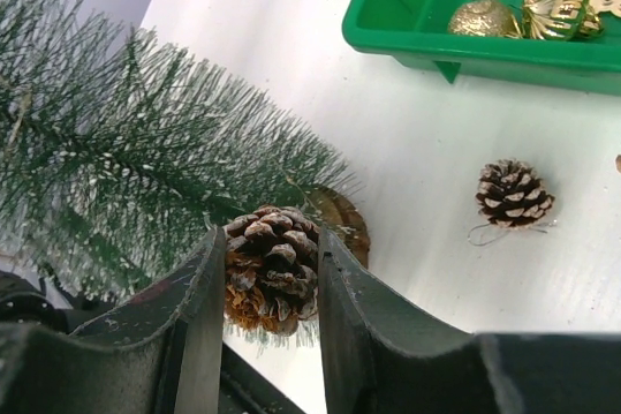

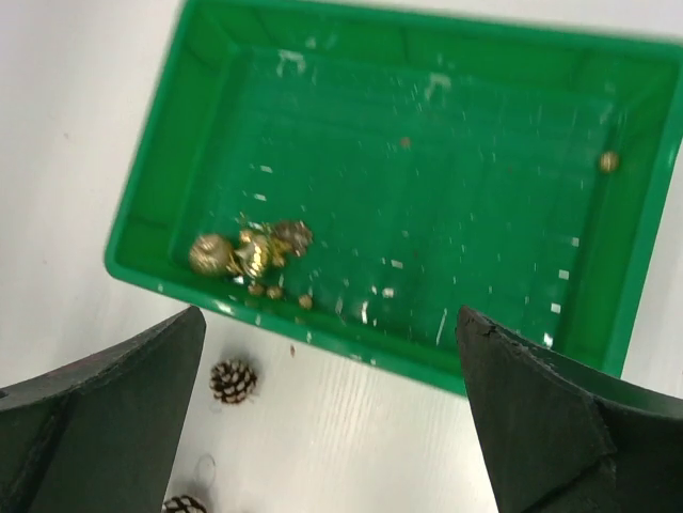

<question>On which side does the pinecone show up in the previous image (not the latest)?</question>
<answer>Right</answer>
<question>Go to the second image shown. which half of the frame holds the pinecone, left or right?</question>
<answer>Left</answer>
